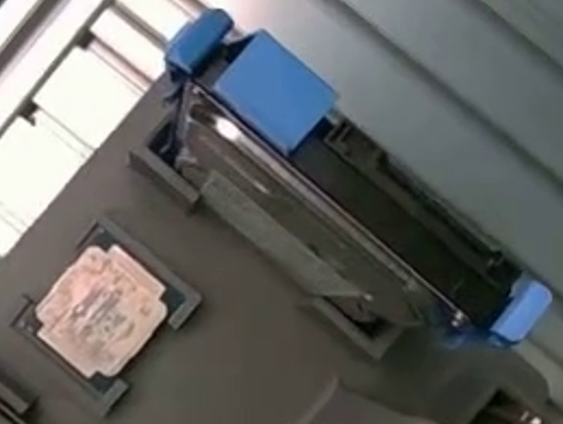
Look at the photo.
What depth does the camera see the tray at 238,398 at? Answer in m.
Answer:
0.357
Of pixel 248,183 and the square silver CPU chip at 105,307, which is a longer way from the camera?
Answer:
square silver CPU chip at 105,307
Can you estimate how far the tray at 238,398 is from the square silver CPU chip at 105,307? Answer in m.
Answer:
0.069
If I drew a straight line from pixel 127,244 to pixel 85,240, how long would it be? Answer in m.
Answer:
0.017
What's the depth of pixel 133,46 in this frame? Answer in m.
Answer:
0.374
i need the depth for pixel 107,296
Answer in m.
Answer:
0.340
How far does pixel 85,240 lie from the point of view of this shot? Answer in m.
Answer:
0.346
